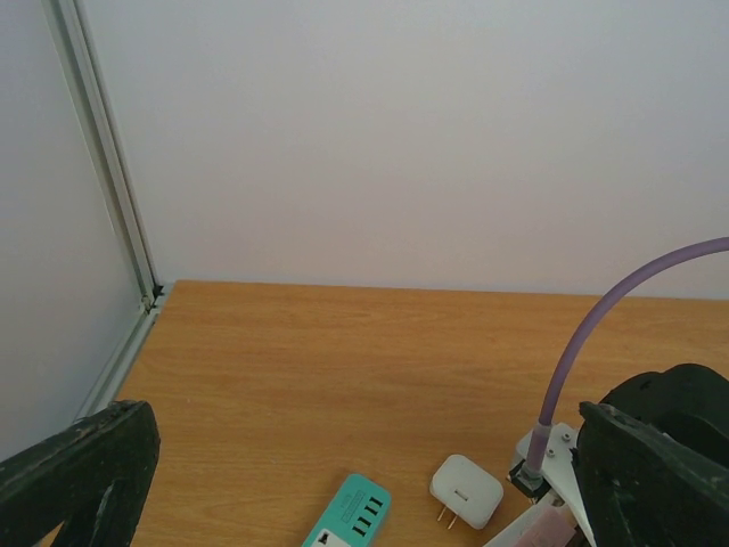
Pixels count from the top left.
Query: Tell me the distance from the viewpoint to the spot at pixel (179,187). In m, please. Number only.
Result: 0.627
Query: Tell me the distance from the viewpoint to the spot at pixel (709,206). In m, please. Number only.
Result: 0.646
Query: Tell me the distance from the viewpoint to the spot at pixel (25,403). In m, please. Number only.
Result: 0.457
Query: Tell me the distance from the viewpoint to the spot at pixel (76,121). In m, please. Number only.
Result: 0.525
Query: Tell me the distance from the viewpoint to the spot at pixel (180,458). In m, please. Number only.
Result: 0.479
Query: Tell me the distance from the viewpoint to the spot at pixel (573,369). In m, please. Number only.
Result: 0.609
